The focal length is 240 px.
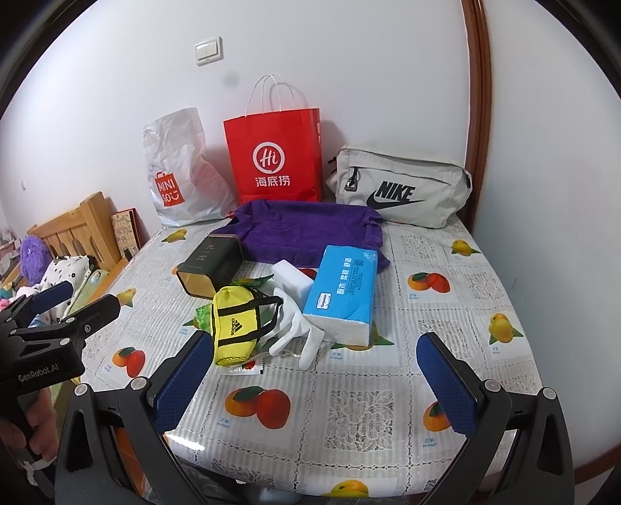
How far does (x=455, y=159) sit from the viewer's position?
24.59 inches

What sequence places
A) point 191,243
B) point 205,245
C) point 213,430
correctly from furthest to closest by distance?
point 191,243, point 205,245, point 213,430

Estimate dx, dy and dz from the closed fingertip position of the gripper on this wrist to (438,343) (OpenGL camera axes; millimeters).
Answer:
(53, 2, 39)

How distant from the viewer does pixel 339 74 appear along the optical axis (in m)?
0.510

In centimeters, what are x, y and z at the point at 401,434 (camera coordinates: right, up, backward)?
(9.8, -19.6, -21.0)

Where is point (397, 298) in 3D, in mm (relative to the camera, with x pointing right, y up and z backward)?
(137, -57, -380)

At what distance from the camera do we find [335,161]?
663 millimetres

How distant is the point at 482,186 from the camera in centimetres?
60.2

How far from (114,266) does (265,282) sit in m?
0.993

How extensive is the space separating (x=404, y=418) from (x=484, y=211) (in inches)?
26.76

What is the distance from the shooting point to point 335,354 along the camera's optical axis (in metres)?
0.307

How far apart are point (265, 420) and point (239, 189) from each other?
58.6 centimetres

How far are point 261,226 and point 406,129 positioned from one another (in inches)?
20.00

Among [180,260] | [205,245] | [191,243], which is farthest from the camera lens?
[191,243]

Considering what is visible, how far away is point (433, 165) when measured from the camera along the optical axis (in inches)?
20.00

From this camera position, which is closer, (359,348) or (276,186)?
(359,348)

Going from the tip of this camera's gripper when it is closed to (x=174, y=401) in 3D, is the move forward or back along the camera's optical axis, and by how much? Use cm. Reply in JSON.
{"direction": "back", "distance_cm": 6.4}

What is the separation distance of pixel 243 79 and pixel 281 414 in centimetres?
79.1

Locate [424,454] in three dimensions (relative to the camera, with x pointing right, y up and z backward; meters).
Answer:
(0.123, -0.215, -0.186)

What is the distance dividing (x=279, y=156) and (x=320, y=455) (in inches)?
23.64

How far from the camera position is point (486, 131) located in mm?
500

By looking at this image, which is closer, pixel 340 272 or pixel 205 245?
pixel 340 272

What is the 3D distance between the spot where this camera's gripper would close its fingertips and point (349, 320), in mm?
168

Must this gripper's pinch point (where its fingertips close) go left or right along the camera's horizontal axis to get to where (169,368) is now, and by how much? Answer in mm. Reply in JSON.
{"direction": "left", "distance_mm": 56}

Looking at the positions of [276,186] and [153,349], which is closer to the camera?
[153,349]

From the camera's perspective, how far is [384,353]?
0.991ft

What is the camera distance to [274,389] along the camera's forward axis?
10.68 inches
